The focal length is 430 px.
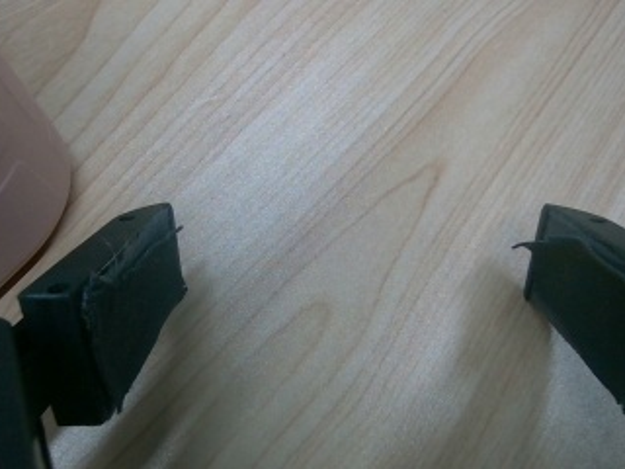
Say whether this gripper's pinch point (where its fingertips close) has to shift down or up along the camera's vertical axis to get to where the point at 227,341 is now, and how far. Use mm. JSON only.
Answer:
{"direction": "down", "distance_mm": 22}

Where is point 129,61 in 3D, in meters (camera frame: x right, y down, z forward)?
(-0.056, -0.053, 0.131)

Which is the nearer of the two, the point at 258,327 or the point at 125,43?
the point at 258,327

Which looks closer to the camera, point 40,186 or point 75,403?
point 75,403

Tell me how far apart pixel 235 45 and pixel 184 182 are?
2.00 inches

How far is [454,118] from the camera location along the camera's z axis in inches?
4.73

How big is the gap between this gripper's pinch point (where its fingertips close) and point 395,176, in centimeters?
2.0

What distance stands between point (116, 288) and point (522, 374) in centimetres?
8.4

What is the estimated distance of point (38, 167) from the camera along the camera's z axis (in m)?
0.09

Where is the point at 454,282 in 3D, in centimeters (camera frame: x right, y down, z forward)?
(3.4, 1.1, 10.0)

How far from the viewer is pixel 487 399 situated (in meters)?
0.09

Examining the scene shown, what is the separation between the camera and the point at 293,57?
0.428 feet

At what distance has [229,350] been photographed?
0.09 m

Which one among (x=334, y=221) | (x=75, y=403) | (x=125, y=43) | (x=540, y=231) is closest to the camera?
(x=75, y=403)

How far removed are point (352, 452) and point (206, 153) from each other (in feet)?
0.27

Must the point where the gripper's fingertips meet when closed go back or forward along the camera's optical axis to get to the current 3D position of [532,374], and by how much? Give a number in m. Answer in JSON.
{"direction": "back", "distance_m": 0.020}

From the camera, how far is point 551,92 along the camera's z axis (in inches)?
4.88

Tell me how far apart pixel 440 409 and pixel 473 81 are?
3.68 inches

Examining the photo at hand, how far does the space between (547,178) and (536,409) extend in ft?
0.19

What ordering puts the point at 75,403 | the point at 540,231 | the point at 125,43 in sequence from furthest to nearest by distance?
1. the point at 125,43
2. the point at 540,231
3. the point at 75,403

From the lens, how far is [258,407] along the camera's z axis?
0.09m

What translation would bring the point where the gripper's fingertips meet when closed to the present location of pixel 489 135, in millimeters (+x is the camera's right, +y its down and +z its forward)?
(37, -30, 6)

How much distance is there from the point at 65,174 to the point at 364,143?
0.08 metres

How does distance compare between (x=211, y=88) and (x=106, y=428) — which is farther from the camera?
(x=211, y=88)

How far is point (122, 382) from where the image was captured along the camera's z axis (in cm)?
6.8

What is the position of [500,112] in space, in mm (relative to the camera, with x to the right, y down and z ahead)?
(55, -35, 121)

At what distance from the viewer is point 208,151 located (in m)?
0.12
